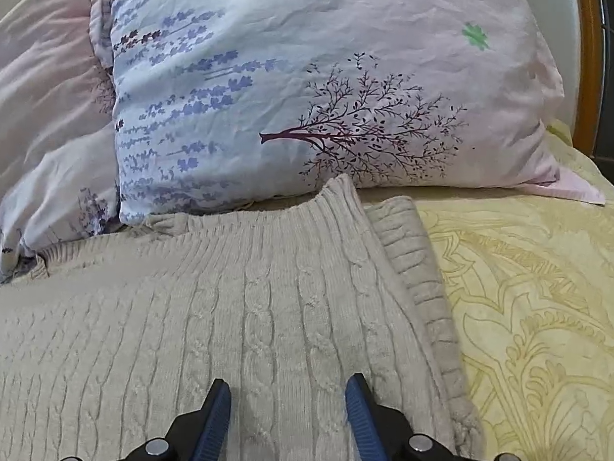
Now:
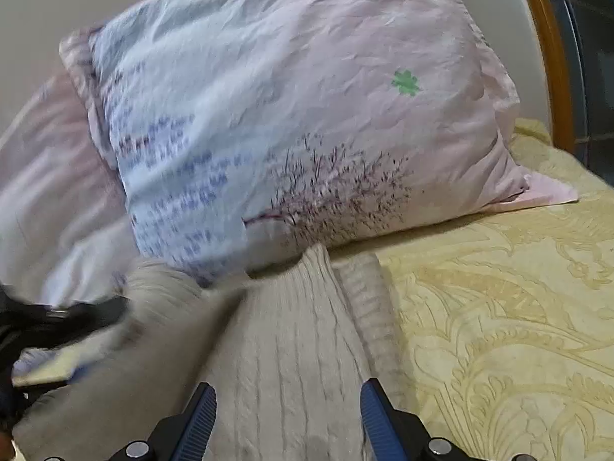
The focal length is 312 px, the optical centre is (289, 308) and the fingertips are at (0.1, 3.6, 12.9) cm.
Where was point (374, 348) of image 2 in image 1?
[425, 311]
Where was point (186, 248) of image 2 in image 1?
[180, 161]
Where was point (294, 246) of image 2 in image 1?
[315, 176]
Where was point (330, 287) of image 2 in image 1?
[363, 228]
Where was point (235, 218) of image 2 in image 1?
[251, 131]
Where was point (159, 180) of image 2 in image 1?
[162, 76]
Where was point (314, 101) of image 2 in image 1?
[376, 22]
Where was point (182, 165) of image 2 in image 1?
[197, 60]
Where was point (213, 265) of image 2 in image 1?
[210, 186]
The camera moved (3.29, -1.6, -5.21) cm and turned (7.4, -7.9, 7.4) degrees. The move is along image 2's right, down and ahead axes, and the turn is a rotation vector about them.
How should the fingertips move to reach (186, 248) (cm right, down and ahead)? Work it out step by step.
Same point in image 1: (180, 161)
Lens distortion: too large to triangulate
Depth by eye ≈ 27.7 cm
Right of the camera ≈ -9.6 cm
Down from the camera ≈ -5.6 cm
From the fingertips = (right, down, depth) - fingertips = (-9.6, -5.6, 27.7) - (0.1, 3.6, 12.9) = (-9.7, -9.2, 14.8) cm
Would the fingertips close on that exact spot? no
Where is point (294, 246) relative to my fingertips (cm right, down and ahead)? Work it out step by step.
Same point in image 1: (315, 176)
Lens distortion: small
Without the rotation = (315, 176) rotated by (-7.4, 7.9, -7.4) degrees = (342, 215)
Parallax in x = 342 - 294 = 48 px
Pixels from centre = 342 - 289 = 53 px
Depth = (focal length × move right - pixels from centre × move ahead) / parallax = (312 × 3.29 - 53 × (-5.21)) / 48 = (1026.48 - (-276.13)) / 48 = 1302.61 / 48 = 27.1 cm
Right of the camera = (x - centre x) × depth / focal length = (294 - 289) × 27.1 / 312 = 0.4 cm
Down from the camera = (y - centre y) × depth / focal length = (246 - 308) × 27.1 / 312 = -5.4 cm
From the fingertips = (right, down, depth) - fingertips = (0.4, -5.4, 27.1) - (0.1, 3.6, 12.9) = (0.3, -9.0, 14.2) cm
Would the fingertips close on that exact spot? no
